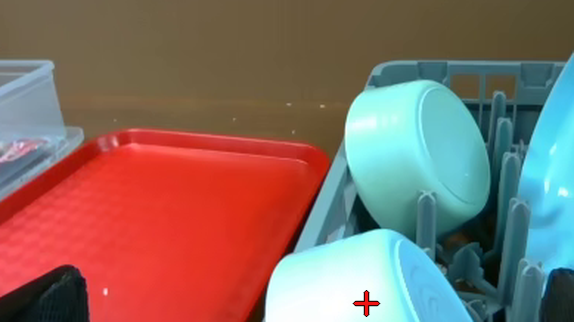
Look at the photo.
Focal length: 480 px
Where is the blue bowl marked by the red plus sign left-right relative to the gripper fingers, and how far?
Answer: 0.018 m to the right
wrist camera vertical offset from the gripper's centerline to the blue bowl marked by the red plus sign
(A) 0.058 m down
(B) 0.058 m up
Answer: (A) 0.058 m down
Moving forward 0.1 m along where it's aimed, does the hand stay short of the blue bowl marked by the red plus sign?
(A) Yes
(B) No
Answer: (B) No
